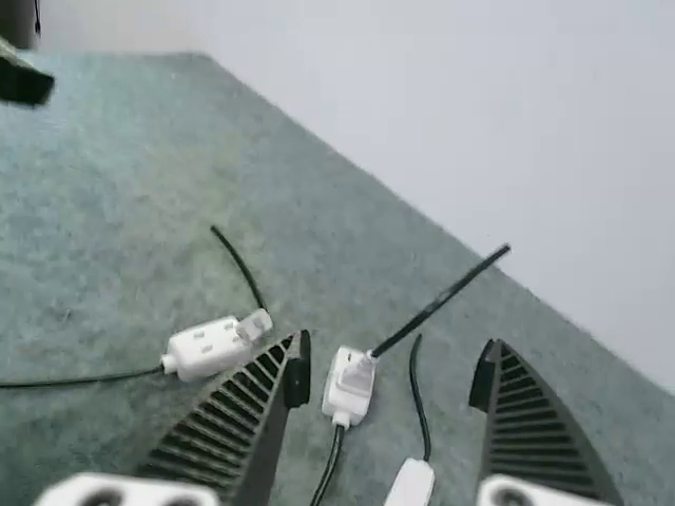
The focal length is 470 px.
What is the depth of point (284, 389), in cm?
11.4
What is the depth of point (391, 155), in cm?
61.0
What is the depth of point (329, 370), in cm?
36.9
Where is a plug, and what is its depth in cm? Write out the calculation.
Pixel: (205, 350)
Opposite edges: (163, 363), (268, 330)
Size in pixels = sqrt((268 - 163)**2 + (363 - 330)**2) = 110 px
Actual size ~ 7.9 cm
Distance from the camera = focal length * actual size / size in pixels = 470 * 7.9 / 110 = 33.8 cm
